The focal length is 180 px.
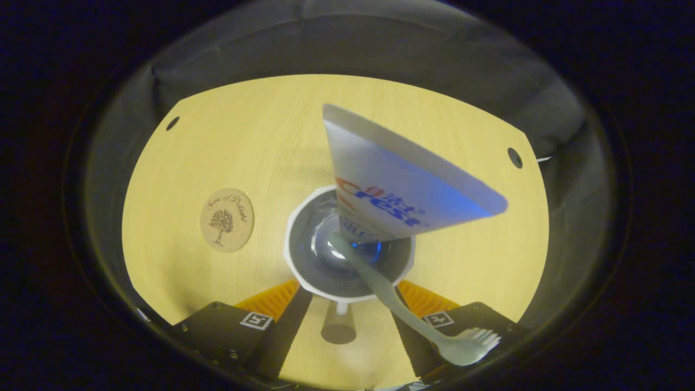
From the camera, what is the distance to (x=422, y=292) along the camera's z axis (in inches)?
4.03

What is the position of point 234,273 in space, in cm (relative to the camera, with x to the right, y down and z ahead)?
(-14.2, 10.4, 16.6)

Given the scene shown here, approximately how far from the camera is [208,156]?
20.7 cm

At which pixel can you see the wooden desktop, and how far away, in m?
(228,136), 0.218 m

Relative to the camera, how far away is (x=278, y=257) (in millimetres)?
176

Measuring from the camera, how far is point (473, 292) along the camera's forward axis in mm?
164

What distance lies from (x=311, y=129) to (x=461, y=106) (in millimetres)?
319

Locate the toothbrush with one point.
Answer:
[387,293]

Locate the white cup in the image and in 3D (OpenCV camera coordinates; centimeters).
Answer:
(297,271), at (-2.8, 4.5, 8.7)

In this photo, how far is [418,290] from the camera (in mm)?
108

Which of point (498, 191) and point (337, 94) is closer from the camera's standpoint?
point (498, 191)

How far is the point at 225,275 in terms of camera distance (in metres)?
0.164

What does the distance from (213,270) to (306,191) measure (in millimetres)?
181

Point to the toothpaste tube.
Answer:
[402,184]

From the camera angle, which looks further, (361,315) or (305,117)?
(305,117)

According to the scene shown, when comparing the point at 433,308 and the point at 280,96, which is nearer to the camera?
the point at 433,308

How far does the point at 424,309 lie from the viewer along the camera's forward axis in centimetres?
7.9

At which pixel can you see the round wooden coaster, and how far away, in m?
(227,219), 0.181 m

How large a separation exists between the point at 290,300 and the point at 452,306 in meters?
0.106

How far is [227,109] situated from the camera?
0.782 ft

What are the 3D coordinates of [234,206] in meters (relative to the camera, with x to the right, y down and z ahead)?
(-0.144, 0.008, 0.186)

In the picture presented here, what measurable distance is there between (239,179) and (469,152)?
1.145ft
